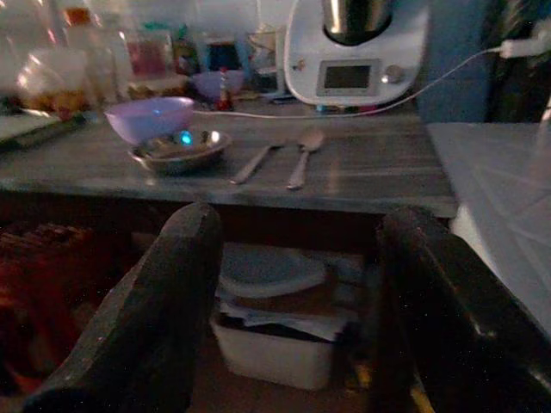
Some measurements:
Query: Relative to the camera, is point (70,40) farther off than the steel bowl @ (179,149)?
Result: yes
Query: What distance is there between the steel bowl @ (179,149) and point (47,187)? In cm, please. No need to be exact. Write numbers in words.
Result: eighteen centimetres
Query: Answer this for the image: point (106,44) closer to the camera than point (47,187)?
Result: no
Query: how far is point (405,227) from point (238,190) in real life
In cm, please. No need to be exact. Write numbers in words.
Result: thirty-two centimetres
